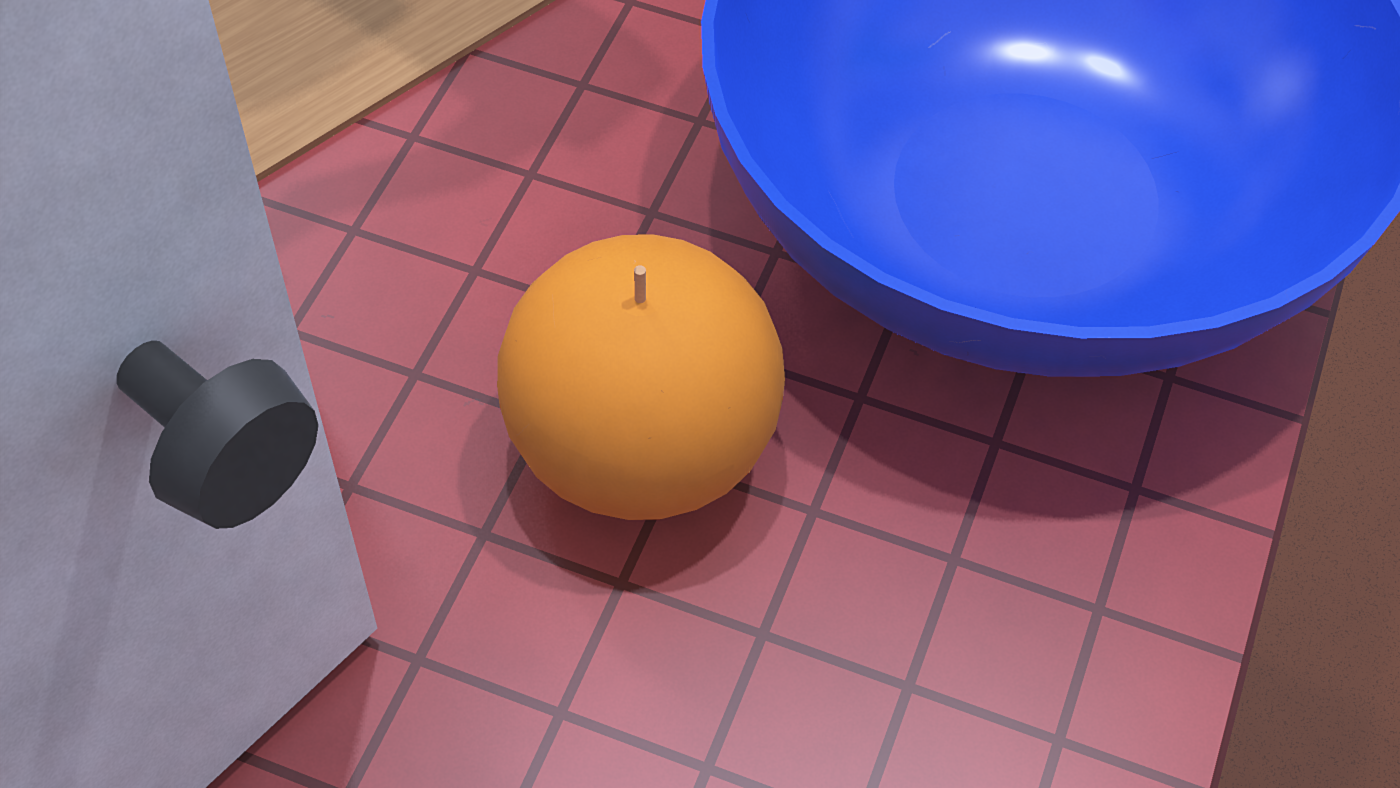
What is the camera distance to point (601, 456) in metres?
0.410

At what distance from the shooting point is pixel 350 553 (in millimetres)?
396

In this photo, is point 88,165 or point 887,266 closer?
point 88,165

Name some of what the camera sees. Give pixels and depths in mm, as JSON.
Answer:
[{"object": "bowl", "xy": [1065, 164], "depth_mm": 510}]

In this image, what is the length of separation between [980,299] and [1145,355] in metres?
0.072

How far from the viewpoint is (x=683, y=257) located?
1.385 feet

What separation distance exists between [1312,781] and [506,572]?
3.715 ft

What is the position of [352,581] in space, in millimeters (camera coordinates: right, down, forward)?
(-74, 40, 404)

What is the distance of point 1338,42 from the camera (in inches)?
19.21

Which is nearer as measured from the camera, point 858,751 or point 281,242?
point 858,751

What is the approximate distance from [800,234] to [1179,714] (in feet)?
0.452

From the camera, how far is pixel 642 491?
415 millimetres

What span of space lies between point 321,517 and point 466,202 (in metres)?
0.148

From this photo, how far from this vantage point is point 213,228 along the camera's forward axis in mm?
296

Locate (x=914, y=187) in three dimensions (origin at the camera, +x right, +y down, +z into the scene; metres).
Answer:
(0.057, -0.055, 0.504)

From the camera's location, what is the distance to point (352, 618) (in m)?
0.414

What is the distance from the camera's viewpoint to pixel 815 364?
477 mm

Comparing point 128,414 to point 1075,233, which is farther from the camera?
point 1075,233
